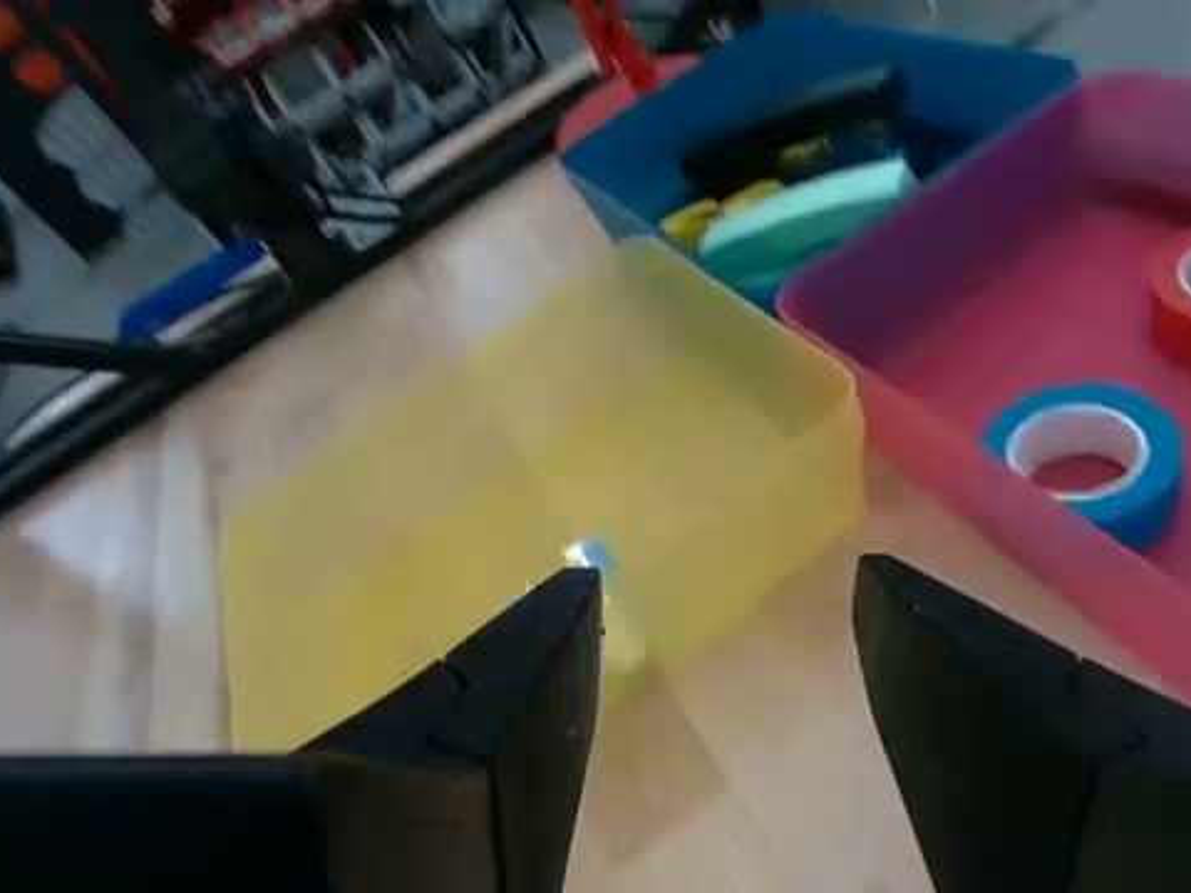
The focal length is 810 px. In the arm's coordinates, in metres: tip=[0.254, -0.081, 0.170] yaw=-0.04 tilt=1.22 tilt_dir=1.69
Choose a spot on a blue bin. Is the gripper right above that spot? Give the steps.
Blue bin: at (978, 85)
Spot straight below the gripper: below the image
Offset right in the image ≈ 0.124 m
Offset up in the image ≈ 0.358 m
Image right, in the arm's axes = (cos(yaw), sin(yaw)) = (cos(-0.04), sin(-0.04)) = (0.999, -0.040)
Image up, in the arm's axes = (-sin(yaw), cos(yaw)) = (0.040, 0.999)
Move = offset right × image right + offset up × image up = 0.124 × (0.999, -0.040) + 0.358 × (0.040, 0.999) = (0.138, 0.353) m
Target = tip + move = (0.254, -0.081) + (0.138, 0.353) = (0.392, 0.272) m
Length of the move = √(0.138² + 0.353²) = 0.379 m
Lined up (within 0.02 m)? 0.379 ≥ 0.02, so no
